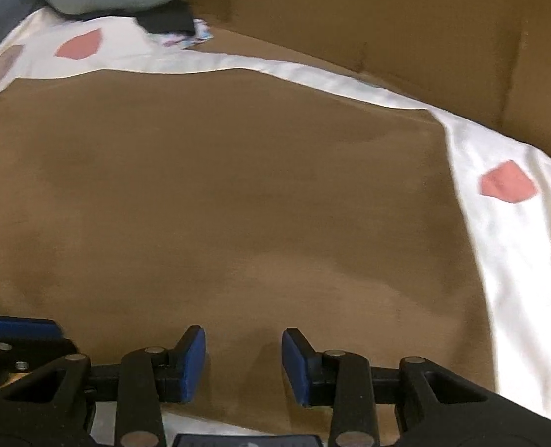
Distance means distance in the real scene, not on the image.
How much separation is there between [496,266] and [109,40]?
0.554 metres

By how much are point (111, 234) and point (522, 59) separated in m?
0.422

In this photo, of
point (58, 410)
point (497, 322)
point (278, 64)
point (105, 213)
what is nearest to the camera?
point (58, 410)

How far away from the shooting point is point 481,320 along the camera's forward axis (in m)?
0.180

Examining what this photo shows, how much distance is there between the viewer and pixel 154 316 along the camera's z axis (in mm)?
196

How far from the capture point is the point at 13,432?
0.151ft

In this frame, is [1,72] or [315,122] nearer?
[315,122]

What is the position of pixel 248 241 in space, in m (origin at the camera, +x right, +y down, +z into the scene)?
(-0.017, 0.011, 0.232)

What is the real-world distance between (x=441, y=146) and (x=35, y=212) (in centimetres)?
34.8

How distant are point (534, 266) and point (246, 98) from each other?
0.298m

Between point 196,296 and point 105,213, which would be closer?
point 196,296

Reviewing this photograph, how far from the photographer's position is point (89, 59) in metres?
0.438

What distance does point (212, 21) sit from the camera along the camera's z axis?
0.642 meters

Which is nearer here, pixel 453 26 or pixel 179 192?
pixel 179 192

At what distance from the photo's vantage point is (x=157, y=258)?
225 millimetres

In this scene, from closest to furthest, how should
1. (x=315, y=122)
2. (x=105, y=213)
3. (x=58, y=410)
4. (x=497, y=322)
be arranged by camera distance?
(x=58, y=410), (x=497, y=322), (x=105, y=213), (x=315, y=122)

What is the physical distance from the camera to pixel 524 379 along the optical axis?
0.165 m

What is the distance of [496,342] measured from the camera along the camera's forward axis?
186mm

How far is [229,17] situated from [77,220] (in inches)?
21.15

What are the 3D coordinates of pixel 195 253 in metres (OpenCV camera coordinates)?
(-0.051, 0.019, 0.228)

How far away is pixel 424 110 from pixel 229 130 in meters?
0.207

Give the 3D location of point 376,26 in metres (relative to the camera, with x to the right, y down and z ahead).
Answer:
(0.136, -0.262, 0.424)

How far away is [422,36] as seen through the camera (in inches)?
15.13
